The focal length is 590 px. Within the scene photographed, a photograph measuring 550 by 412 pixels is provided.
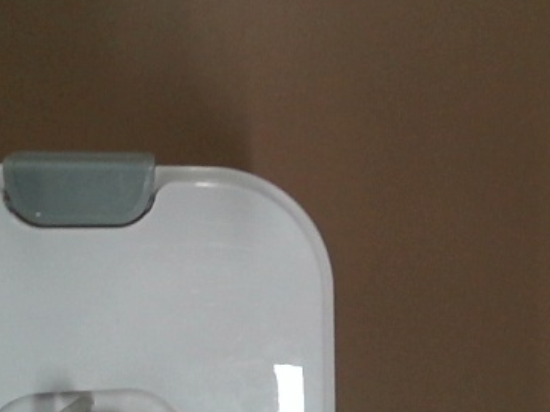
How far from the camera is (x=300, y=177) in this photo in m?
0.439

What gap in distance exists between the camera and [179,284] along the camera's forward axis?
0.887 feet

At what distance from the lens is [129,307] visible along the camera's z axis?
0.877 ft

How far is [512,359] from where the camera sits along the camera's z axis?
466 mm

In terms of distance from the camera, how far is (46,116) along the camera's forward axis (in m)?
0.409

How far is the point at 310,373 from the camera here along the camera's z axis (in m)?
0.281

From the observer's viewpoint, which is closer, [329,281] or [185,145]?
[329,281]

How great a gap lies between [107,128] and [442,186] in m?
0.253

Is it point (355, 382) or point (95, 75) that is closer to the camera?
point (95, 75)

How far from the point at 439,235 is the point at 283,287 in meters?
0.217

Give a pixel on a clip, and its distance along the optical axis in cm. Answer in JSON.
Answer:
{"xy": [78, 182], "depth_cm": 25.7}

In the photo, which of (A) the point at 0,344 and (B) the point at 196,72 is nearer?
(A) the point at 0,344

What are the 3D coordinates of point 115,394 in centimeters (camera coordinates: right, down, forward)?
(-7.4, 8.7, 26.8)

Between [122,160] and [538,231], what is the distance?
35.0 centimetres

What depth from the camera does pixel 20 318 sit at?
26.0cm

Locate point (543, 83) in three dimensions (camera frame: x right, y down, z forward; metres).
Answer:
(0.212, -0.097, 0.475)

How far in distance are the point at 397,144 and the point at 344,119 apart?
0.149 feet

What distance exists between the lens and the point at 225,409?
0.902ft
